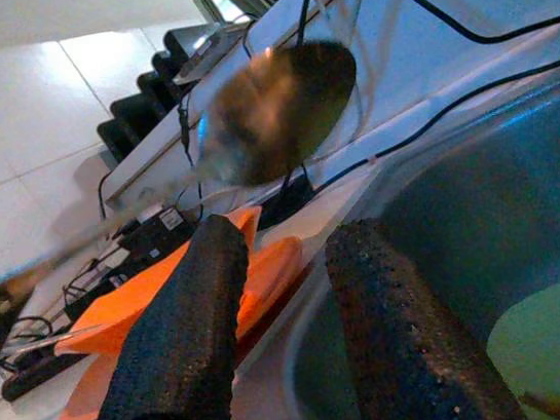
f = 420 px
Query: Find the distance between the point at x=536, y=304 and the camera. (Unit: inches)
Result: 13.7 in
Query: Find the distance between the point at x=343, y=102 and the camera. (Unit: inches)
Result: 6.8 in
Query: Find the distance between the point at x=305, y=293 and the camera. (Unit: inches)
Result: 10.9 in
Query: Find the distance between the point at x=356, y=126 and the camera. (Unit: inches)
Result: 20.5 in
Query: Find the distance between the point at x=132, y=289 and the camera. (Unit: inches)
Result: 15.2 in
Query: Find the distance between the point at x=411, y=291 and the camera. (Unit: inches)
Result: 2.8 in
